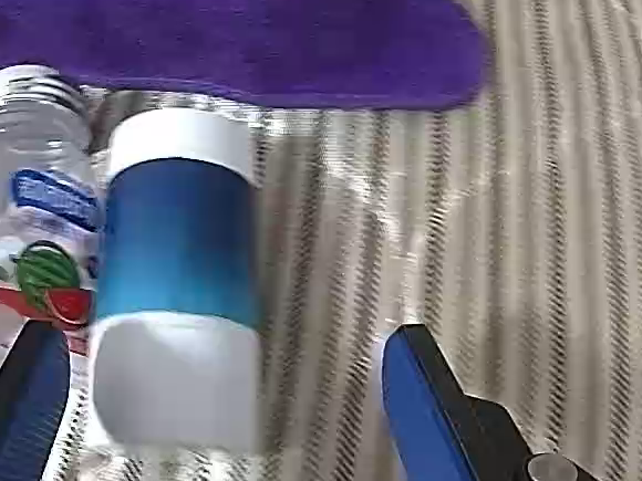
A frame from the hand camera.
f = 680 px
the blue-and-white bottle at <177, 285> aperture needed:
3 cm
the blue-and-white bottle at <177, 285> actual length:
7 cm
